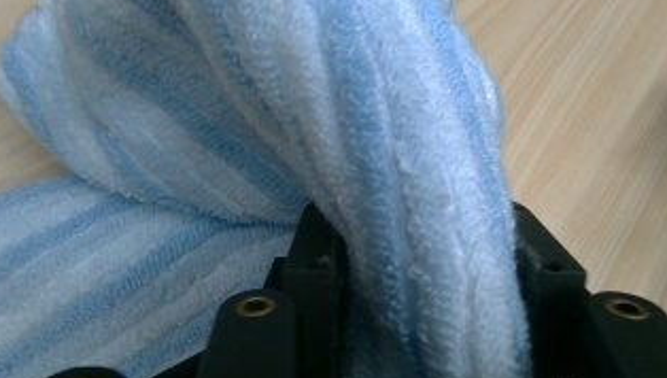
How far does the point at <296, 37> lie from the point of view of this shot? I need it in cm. 7.7 cm
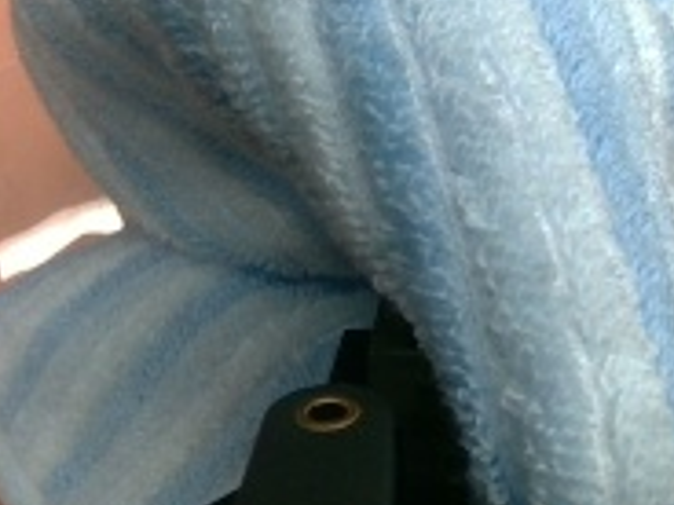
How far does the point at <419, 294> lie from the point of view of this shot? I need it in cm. 7.8 cm
